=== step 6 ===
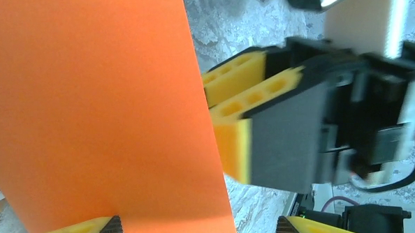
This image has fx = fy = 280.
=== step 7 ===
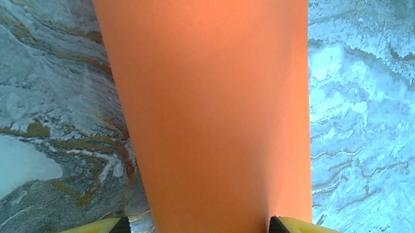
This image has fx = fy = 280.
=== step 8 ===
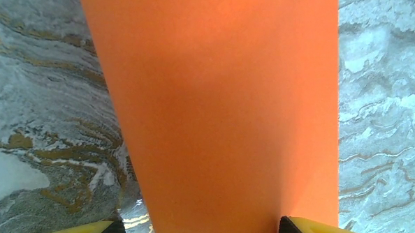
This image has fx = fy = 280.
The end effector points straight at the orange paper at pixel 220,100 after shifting 0.006 m right and 0.043 m up.
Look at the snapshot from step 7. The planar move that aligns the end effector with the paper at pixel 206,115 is 0.002 m right and 0.041 m up.
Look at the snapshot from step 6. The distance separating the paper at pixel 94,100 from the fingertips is 0.055 m.
